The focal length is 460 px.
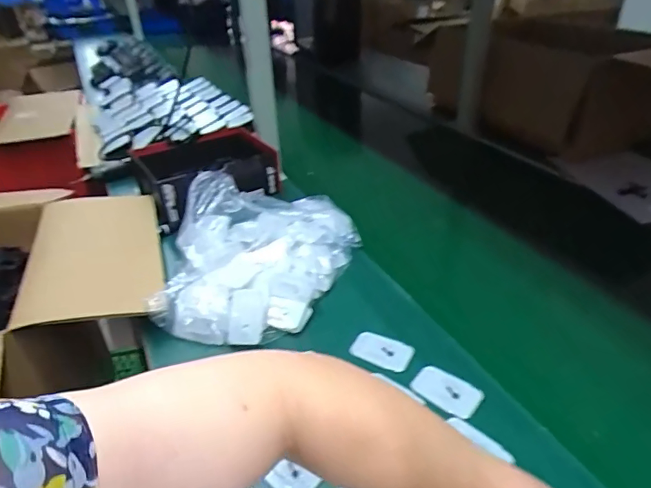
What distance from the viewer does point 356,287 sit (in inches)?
26.71

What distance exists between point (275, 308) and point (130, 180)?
0.524 meters

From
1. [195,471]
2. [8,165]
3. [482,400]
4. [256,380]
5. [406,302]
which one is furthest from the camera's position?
[8,165]

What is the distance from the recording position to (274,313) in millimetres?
616

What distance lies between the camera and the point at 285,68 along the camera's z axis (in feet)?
6.926

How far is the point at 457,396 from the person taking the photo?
0.507 m

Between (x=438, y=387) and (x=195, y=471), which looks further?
(x=438, y=387)

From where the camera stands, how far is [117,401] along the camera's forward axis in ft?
0.803

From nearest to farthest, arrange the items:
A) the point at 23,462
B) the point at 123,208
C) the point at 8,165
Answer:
1. the point at 23,462
2. the point at 123,208
3. the point at 8,165

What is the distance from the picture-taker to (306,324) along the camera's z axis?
2.002 feet

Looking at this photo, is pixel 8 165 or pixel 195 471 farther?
pixel 8 165

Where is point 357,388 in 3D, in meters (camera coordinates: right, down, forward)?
(0.021, 0.096, 0.305)

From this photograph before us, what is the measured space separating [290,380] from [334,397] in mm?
30

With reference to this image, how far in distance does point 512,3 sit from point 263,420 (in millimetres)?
1946

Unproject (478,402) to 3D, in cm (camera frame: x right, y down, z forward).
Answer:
(16.6, 17.2, 49.9)

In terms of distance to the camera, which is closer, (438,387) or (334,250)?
(438,387)

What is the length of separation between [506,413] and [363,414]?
0.260m

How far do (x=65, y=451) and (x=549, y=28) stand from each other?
1.647 meters

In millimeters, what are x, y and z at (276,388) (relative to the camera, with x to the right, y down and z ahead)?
(-30, 89, 284)

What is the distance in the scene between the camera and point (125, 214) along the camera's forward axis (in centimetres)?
85.2

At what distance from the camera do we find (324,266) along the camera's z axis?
692 millimetres

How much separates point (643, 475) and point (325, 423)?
1.254ft

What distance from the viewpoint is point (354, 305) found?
64.0 centimetres
